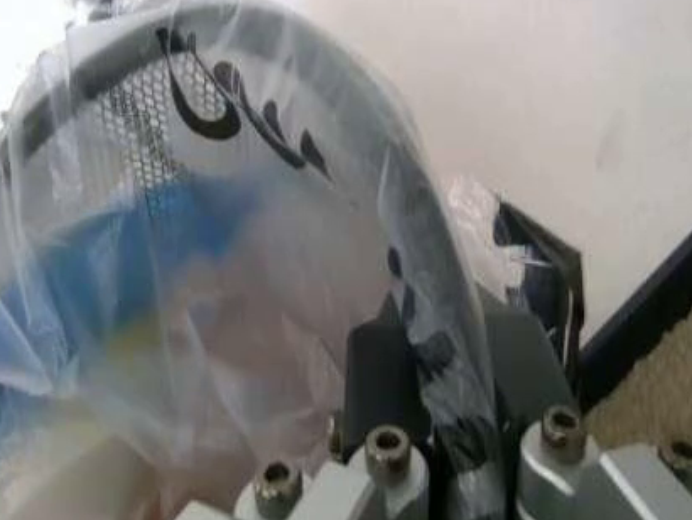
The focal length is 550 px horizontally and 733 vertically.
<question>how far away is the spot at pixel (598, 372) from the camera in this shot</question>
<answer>48.7 cm.</answer>
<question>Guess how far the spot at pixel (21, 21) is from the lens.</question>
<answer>33.3 cm.</answer>
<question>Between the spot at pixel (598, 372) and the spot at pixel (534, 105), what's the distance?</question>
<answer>20.2 cm.</answer>
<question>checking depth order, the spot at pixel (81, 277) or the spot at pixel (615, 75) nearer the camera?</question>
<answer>The spot at pixel (81, 277).</answer>
